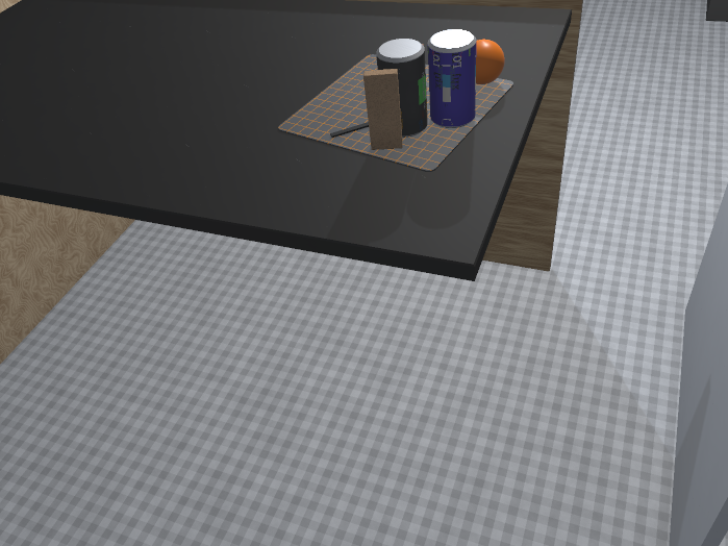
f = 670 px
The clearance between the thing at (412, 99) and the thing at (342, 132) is 16 mm.
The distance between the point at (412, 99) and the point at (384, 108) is 47 mm.
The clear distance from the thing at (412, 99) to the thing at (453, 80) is 6 mm.
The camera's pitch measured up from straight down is 47 deg.
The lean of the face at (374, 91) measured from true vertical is 0 deg.
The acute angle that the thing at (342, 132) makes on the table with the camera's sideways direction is 22 deg.
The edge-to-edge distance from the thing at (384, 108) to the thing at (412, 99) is 10 mm.
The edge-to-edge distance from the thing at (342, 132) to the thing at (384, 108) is 48 mm.
